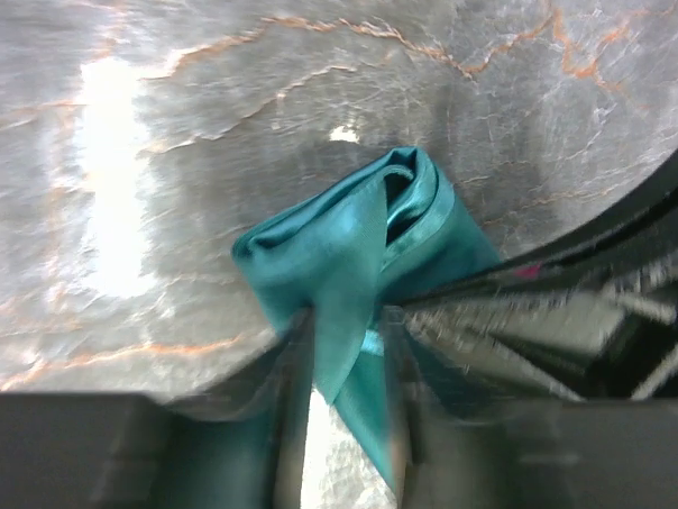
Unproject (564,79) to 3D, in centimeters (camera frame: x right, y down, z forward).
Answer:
(8.6, -6.7, 16.4)

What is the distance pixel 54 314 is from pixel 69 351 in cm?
1.5

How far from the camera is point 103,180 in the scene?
0.137m

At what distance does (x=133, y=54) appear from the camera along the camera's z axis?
0.417 ft

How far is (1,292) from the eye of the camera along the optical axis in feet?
0.466

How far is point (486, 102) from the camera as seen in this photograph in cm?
16.0

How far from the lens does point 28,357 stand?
152 mm

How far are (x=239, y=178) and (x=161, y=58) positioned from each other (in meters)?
0.041

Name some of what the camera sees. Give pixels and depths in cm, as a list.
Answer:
- napkin (336,244): 14.0 cm

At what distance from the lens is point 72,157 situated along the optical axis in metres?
0.133

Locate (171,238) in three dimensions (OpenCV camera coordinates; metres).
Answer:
(-0.056, -0.005, 0.149)

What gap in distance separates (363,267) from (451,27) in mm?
86

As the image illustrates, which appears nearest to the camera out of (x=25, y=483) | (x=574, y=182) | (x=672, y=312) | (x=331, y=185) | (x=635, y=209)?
(x=25, y=483)

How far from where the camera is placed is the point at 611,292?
11.0cm

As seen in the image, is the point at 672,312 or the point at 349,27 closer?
the point at 672,312

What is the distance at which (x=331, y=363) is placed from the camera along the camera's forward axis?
0.508ft

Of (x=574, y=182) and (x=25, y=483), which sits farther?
(x=574, y=182)

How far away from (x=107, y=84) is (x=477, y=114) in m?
0.122
